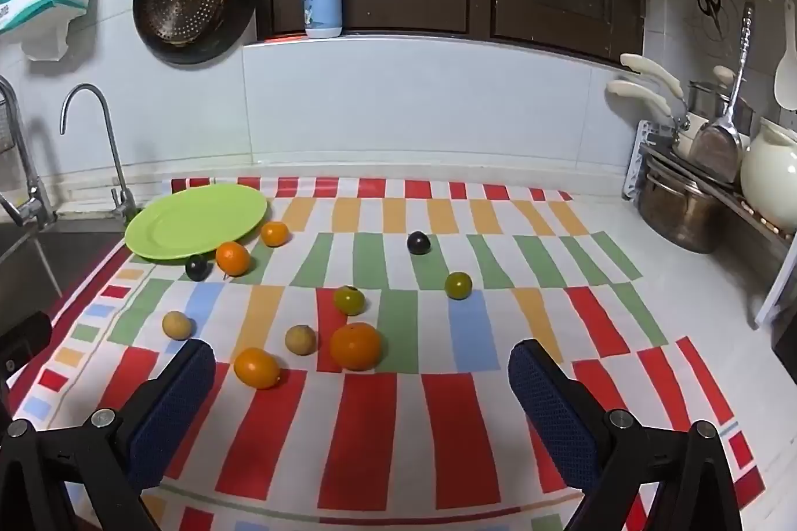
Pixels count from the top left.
to get centred horizontally in the frame, the green plate located at column 190, row 222 needs to go right.
The smooth oval orange fruit located at column 355, row 342, when compared with the green plate located at column 190, row 222 in the photo, sits on the right.
The dull yellow-brown fruit located at column 177, row 327 lies, in relation to the smooth oval orange fruit located at column 355, row 342, on the left side of it in the image.
